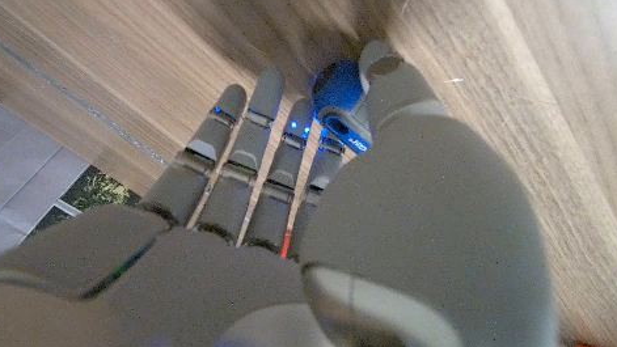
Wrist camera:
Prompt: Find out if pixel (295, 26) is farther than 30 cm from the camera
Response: Nope

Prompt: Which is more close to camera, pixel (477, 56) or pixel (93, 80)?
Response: Pixel (477, 56)

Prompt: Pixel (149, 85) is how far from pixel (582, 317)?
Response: 41.4 cm

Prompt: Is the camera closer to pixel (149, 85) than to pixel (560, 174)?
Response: Nope

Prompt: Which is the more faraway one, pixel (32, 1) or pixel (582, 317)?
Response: Pixel (582, 317)

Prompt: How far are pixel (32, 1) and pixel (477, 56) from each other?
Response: 30.3 cm

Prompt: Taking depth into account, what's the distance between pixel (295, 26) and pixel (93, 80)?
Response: 23.6 cm

